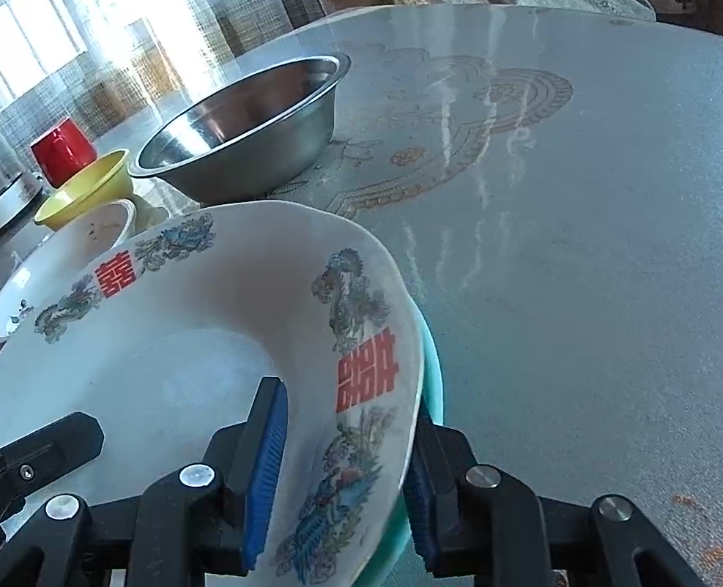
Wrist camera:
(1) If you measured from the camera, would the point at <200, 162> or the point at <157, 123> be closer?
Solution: The point at <200, 162>
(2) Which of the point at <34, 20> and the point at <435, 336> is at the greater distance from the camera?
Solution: The point at <34, 20>
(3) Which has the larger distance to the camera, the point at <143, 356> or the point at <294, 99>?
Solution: The point at <294, 99>
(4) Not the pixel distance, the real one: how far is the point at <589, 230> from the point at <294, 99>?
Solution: 0.234 meters
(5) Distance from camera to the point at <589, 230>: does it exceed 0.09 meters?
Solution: Yes
